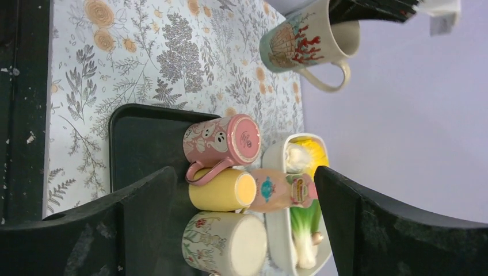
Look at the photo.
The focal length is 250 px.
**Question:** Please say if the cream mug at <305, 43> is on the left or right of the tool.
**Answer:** right

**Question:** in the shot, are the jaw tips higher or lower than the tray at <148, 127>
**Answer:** lower

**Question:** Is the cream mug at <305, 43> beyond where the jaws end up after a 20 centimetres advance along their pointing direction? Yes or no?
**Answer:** yes

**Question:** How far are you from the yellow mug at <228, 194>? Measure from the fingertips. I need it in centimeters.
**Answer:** roughly 26.3 centimetres

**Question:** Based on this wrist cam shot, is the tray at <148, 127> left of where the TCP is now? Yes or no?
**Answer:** yes

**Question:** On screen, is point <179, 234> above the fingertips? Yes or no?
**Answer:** no

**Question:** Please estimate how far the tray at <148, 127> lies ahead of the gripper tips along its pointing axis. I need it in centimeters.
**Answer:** roughly 19.2 centimetres

